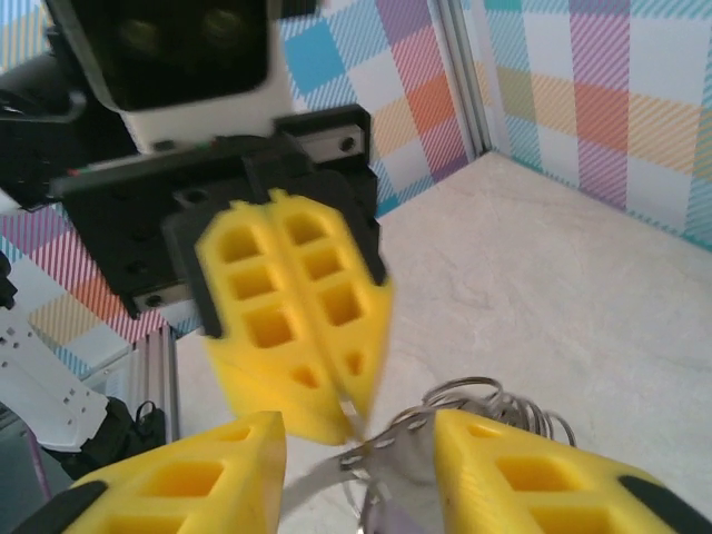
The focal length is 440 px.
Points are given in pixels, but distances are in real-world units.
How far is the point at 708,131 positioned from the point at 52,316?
98.3 cm

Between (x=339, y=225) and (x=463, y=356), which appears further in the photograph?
(x=463, y=356)

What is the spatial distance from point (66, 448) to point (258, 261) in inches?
20.44

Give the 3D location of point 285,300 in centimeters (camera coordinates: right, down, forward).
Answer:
(-1.6, 0.8, 10.8)

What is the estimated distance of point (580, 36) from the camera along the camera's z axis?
544 mm

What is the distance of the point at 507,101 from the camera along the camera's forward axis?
75.7 cm

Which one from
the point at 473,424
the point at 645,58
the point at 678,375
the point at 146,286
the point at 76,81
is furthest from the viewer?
the point at 645,58

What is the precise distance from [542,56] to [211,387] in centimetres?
69.9

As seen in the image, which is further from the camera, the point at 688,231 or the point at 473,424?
the point at 688,231

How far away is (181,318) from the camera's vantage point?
2.840 feet

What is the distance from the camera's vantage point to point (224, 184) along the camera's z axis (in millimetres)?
128

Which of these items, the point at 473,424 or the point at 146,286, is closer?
the point at 473,424

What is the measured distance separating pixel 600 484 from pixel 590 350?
491mm

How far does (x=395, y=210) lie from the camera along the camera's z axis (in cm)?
83.5

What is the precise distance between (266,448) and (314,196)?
2.78 inches

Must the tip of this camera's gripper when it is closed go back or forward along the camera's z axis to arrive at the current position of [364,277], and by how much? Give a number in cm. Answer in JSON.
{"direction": "forward", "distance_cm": 2.2}

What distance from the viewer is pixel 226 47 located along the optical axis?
106 millimetres

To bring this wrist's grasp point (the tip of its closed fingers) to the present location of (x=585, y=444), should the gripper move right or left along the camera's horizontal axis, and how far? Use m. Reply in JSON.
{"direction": "right", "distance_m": 0.227}

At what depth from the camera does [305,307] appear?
10.9cm

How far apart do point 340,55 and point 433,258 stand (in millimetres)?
372

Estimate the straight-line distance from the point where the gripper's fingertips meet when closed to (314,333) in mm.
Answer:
26

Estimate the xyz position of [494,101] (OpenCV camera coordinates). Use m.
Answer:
(0.262, -0.304, 0.793)

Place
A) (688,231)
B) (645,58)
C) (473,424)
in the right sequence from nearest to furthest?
(473,424) < (645,58) < (688,231)

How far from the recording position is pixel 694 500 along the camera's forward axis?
36.1 centimetres

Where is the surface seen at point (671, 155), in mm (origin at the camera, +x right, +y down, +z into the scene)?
(384, -136, 518)

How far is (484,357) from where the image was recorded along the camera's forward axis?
1.752ft

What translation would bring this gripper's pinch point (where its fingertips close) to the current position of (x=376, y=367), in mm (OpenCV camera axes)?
(5, -11, 13)
